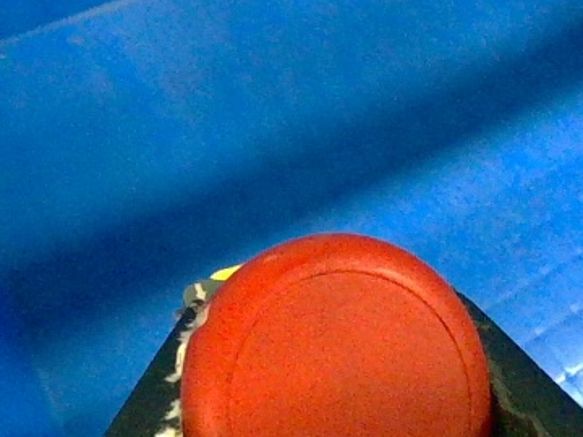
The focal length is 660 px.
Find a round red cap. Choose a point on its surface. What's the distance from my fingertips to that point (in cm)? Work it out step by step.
Where the fingertips would meet: pixel (328, 329), depth ≈ 10.0 cm
Round red cap: pixel (339, 400), depth ≈ 7.4 cm
Ahead = object depth - fingertip depth = 7.4 - 10.0 = -2.6 cm
Right of the fingertips ≈ -0.1 cm
Down from the fingertips ≈ 0.2 cm
Total distance = √(ahead² + right² + down²) = √((-2.6)² + (-0.1)² + 0.2²) = 2.6 cm
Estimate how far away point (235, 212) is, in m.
0.303
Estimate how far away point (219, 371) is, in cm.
7.5
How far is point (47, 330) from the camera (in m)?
0.267
